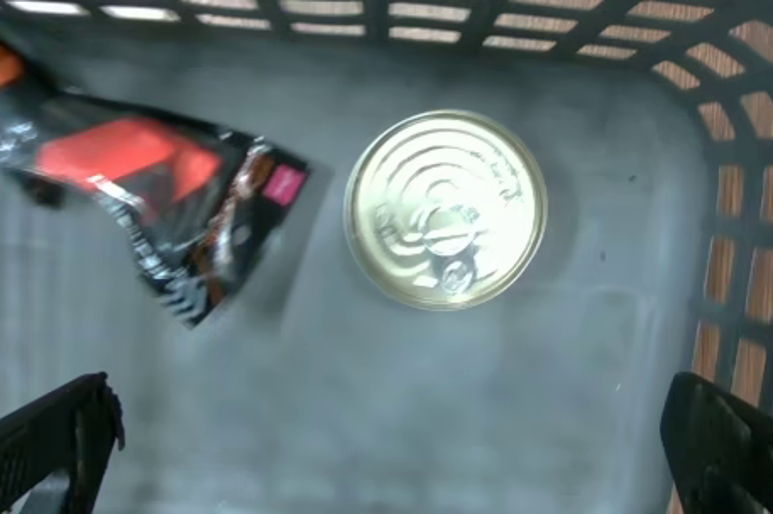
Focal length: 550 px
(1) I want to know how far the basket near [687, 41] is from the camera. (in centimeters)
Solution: 18.2 cm from the camera.
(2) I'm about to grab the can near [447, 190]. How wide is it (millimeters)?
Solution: It's about 77 mm across.
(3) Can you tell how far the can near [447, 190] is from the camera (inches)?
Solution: Approximately 8.2 in.
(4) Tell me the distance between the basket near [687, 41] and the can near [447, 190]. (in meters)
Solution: It comes to 0.096 m.
